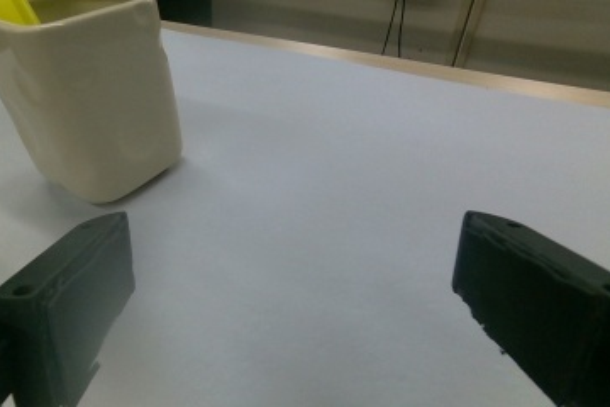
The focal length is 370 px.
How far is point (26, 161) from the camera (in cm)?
27.4
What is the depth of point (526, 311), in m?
0.07
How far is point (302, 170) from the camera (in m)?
0.25
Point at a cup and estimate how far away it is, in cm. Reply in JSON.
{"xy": [77, 66], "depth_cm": 17.5}
